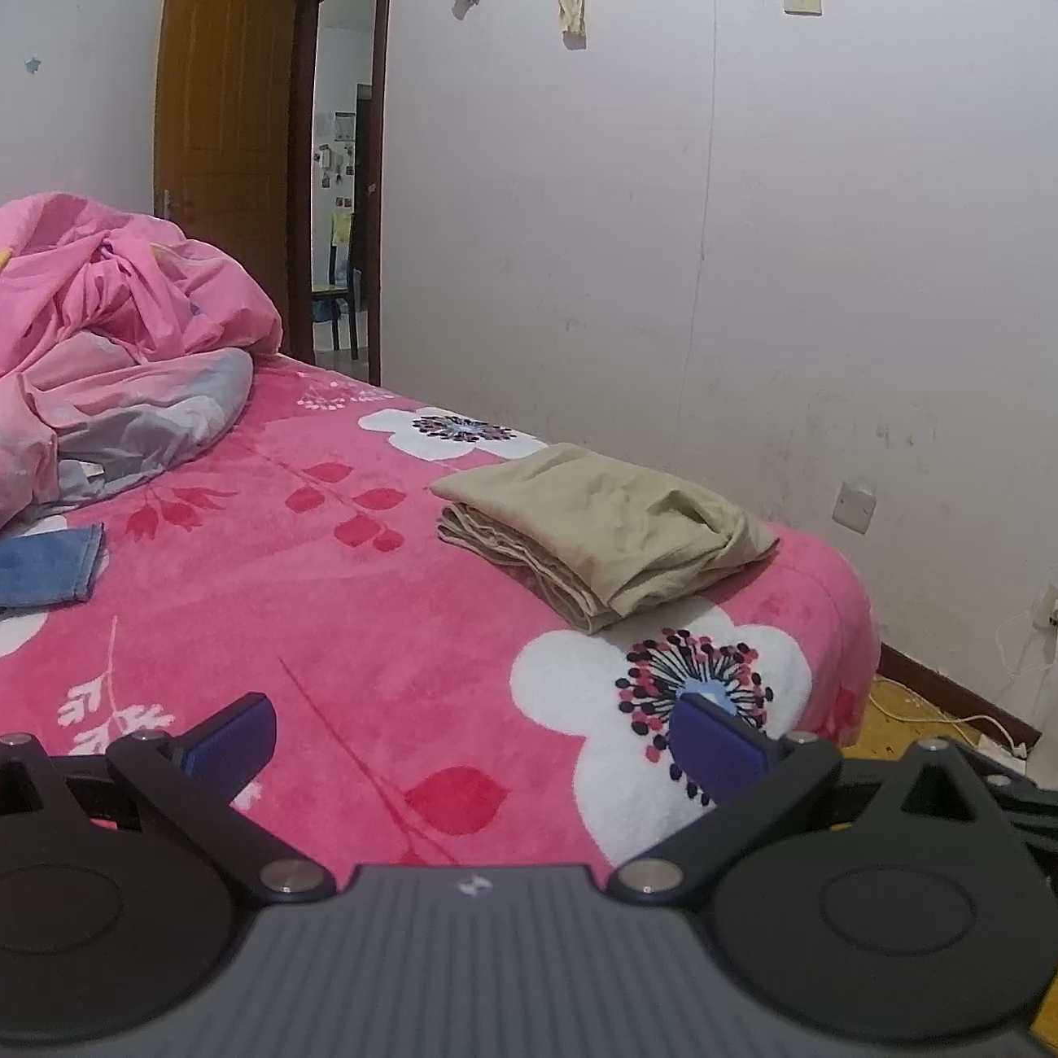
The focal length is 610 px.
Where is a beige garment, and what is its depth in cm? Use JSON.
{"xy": [605, 538], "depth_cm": 42.8}
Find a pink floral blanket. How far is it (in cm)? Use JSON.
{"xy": [447, 725], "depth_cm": 35.5}
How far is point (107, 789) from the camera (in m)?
0.079
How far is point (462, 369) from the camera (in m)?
1.867
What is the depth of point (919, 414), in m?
0.922
